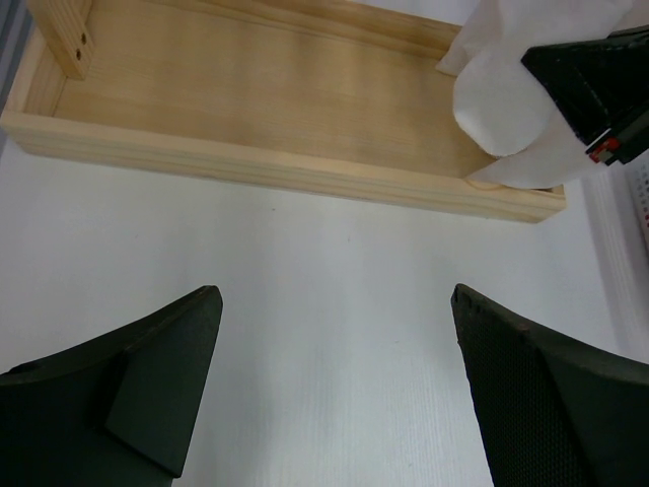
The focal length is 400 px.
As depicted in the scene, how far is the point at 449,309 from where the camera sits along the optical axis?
1.397 ft

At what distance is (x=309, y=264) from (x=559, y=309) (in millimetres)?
293

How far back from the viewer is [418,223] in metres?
0.452

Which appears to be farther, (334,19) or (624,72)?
(334,19)

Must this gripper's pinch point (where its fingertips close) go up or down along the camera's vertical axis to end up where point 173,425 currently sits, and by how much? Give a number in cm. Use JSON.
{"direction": "down", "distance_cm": 3.1}

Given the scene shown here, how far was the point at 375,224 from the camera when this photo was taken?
1.448ft

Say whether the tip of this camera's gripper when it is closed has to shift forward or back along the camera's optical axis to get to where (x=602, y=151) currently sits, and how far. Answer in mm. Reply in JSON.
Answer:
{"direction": "forward", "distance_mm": 99}

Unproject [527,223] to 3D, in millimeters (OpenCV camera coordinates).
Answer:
(242, -25, 482)

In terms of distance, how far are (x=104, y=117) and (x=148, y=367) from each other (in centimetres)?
40.7

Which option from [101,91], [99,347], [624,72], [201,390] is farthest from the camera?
[101,91]

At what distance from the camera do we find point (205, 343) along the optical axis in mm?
134

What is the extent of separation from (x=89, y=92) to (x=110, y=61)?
0.046m

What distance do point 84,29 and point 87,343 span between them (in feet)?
1.478

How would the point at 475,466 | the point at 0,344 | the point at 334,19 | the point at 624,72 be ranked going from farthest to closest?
the point at 334,19 → the point at 475,466 → the point at 0,344 → the point at 624,72

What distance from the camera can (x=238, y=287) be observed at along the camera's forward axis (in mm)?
390

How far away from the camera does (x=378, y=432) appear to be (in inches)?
14.64

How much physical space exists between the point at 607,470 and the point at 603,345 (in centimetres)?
47.3

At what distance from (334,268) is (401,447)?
18.4 cm

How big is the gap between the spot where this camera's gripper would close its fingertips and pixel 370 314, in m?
0.267

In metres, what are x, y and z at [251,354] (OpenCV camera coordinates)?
(-0.073, 0.104, 0.372)

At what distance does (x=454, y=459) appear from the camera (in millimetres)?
378

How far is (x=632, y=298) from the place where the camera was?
477 millimetres

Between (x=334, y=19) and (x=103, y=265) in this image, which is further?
(x=334, y=19)

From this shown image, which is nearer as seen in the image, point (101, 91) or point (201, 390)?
point (201, 390)

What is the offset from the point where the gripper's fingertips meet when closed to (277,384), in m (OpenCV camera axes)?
(-0.050, 0.111, 0.219)

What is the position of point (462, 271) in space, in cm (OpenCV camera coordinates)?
(15.0, 3.1, 44.4)

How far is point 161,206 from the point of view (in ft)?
1.312
